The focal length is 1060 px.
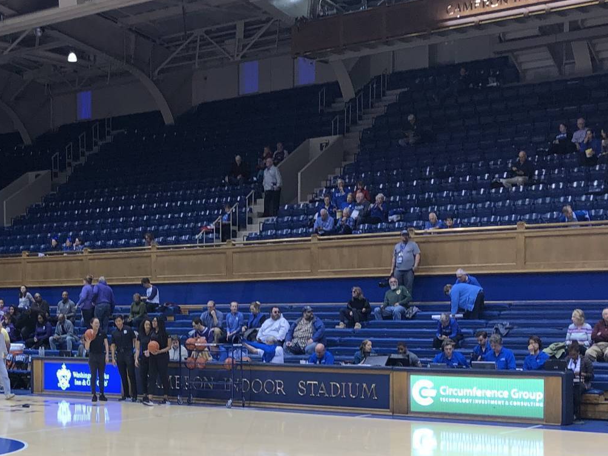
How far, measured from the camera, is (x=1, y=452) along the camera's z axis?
41.9ft

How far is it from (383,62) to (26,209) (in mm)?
12130

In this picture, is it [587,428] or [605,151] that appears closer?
[587,428]

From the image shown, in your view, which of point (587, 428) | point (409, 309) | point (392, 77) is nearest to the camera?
point (587, 428)

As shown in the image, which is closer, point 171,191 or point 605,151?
point 605,151

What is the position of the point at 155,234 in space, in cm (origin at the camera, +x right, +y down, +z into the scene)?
(-383, 15, 2734)

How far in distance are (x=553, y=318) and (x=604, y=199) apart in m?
3.07

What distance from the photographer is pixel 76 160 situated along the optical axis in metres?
35.3

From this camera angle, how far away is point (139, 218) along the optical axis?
28.7 meters

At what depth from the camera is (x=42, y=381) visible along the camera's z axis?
22345 mm

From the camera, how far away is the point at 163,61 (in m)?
34.0

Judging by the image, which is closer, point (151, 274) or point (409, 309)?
point (409, 309)

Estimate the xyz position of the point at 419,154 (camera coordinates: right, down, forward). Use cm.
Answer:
(274, -173, 2672)

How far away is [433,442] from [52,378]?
10669 millimetres

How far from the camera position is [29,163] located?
117 feet

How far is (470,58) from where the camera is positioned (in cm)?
3054

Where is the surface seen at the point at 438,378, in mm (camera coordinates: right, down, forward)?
(2186, 2481, 17779)

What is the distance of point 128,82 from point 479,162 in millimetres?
15238

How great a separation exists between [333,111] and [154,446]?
18.7 meters

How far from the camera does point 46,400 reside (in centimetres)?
2036

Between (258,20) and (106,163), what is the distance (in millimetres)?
6356

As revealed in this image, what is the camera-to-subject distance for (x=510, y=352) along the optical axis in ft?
57.9

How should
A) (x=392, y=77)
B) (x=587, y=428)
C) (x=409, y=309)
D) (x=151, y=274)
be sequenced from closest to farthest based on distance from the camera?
(x=587, y=428), (x=409, y=309), (x=151, y=274), (x=392, y=77)
